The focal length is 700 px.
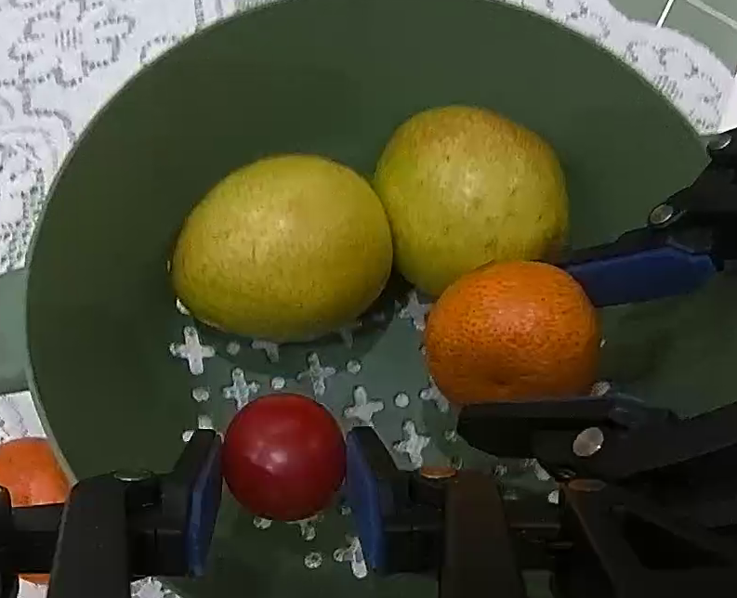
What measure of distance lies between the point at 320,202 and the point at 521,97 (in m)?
0.083

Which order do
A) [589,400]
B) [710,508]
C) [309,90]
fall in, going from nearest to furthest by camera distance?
[710,508] → [589,400] → [309,90]

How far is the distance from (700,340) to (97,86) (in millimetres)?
270

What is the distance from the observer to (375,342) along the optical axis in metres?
0.245

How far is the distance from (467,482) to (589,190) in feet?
0.505

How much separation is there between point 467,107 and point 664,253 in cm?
10.1

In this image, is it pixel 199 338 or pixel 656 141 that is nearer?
pixel 656 141

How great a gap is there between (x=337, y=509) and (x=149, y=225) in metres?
0.108

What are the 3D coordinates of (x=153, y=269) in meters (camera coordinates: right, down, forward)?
(-0.067, -0.009, 0.210)

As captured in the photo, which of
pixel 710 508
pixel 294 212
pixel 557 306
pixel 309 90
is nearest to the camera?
pixel 710 508

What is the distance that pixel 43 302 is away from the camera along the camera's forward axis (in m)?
0.162

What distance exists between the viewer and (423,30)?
8.66 inches

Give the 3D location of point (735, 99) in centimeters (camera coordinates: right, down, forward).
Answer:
(19.0, -9.9, 30.9)

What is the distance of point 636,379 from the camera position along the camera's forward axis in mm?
200

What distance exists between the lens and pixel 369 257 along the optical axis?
0.210 metres

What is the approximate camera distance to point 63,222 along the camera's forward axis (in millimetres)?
173

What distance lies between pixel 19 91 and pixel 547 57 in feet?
0.794

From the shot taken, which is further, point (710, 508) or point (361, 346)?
point (361, 346)

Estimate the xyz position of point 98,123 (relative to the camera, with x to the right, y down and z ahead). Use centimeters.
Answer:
(-7.6, -5.0, 18.1)

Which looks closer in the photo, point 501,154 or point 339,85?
point 501,154

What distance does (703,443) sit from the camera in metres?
0.113

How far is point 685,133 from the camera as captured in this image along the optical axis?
19.3 centimetres

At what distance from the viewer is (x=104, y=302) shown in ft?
0.613
